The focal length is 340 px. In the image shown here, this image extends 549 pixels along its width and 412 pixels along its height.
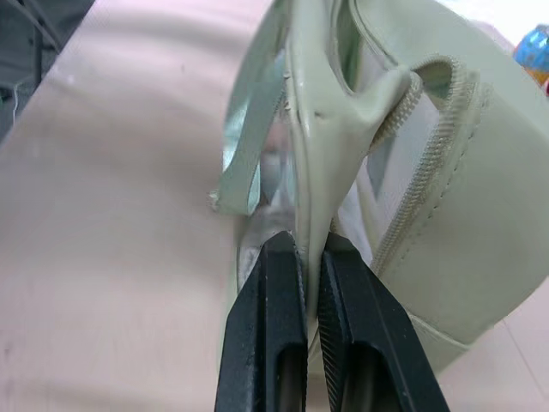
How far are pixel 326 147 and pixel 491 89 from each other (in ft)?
0.131

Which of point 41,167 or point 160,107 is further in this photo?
point 160,107

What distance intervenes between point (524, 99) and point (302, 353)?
7.8 cm

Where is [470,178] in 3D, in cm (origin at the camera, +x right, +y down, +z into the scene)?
(4.8, -0.7, 8.0)

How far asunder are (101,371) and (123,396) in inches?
0.69

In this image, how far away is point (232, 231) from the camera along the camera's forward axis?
0.244 meters

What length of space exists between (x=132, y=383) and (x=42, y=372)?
43 millimetres

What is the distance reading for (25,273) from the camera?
7.64 inches

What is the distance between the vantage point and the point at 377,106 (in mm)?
80

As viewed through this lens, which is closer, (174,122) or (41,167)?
(41,167)

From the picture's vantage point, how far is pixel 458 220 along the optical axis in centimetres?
8.6

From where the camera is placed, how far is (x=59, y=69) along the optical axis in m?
0.335

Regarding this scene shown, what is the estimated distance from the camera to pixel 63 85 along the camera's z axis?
319 millimetres

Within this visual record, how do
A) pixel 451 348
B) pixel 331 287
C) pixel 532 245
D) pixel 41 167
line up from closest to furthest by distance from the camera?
pixel 331 287 → pixel 532 245 → pixel 451 348 → pixel 41 167

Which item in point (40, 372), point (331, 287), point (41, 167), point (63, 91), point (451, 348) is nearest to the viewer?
point (331, 287)

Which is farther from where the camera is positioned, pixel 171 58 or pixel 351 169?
pixel 171 58

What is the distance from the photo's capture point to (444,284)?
0.328ft

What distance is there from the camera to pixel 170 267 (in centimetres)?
21.7

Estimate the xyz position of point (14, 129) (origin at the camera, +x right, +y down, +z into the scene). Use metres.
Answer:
(-0.207, -0.062, 0.269)

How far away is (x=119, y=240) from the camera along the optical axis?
0.222m

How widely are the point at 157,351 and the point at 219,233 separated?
8.8cm

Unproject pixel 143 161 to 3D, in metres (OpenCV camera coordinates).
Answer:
(-0.103, -0.036, 0.274)

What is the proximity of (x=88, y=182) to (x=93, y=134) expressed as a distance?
58 millimetres
